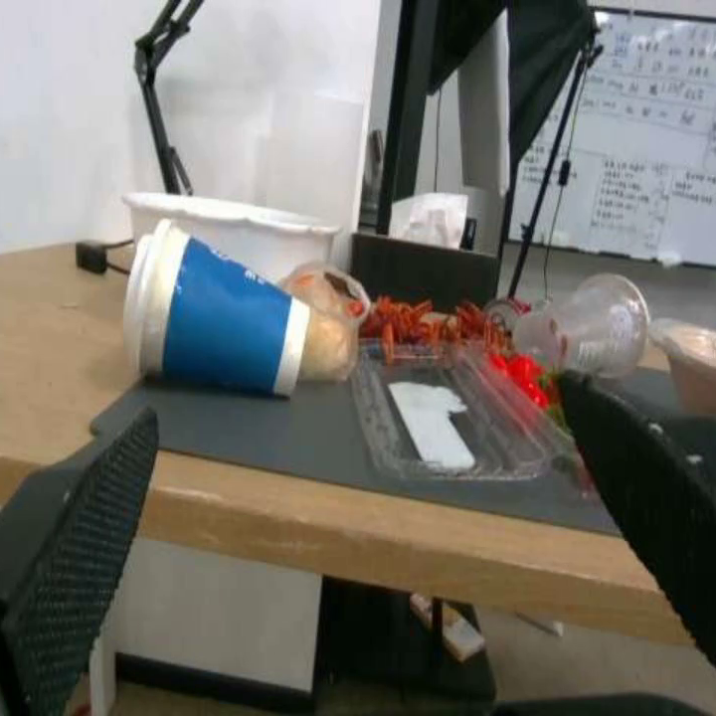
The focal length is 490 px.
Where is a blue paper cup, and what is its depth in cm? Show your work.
Location: (206, 321)
Edges: (128, 291), (307, 324)
Size in pixels = √((307 − 128)² + (324 − 291)²) = 182 px
Actual size ≈ 12.2 cm
Distance = focal length × actual size ÷ size in pixels = 490 × 12.2 ÷ 182 = 32.8 cm
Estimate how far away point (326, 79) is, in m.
0.785
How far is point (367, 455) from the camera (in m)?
0.300
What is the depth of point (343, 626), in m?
1.172
